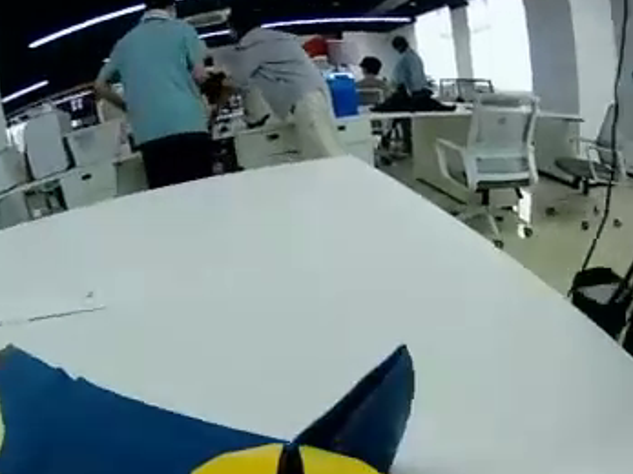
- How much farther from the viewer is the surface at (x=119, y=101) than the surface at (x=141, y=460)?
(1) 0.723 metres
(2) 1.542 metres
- (2)
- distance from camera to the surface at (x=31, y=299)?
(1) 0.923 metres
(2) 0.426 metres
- (2)
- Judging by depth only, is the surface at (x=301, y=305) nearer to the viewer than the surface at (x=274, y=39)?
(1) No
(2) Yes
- (2)
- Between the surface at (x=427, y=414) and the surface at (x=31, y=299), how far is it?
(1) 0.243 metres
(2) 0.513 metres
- (2)
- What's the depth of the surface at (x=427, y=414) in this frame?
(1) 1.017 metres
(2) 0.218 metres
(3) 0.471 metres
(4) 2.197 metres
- (2)
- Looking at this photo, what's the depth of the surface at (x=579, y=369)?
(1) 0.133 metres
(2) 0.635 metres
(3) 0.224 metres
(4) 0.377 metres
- (3)
